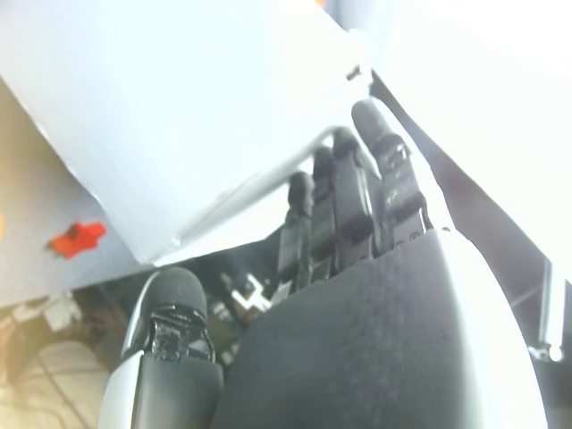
Question: The point at (118, 220) or the point at (288, 76), farther from camera?
Answer: point at (118, 220)

Question: From the point at (281, 93), how far is the point at (173, 29) in cm? Digits only.
Answer: 5.9

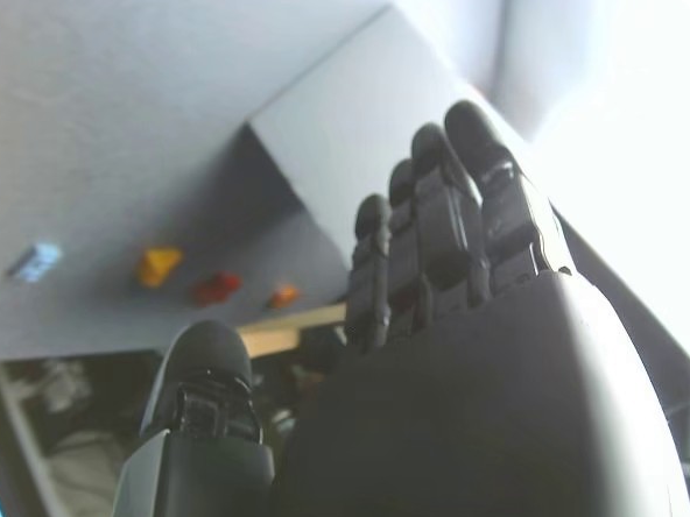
Question: The point at (408, 25) or the point at (74, 12), farther from camera?
Answer: point at (408, 25)

Question: From the point at (46, 9), how far is the point at (119, 127) in cm? Digits only.
Answer: 7.7

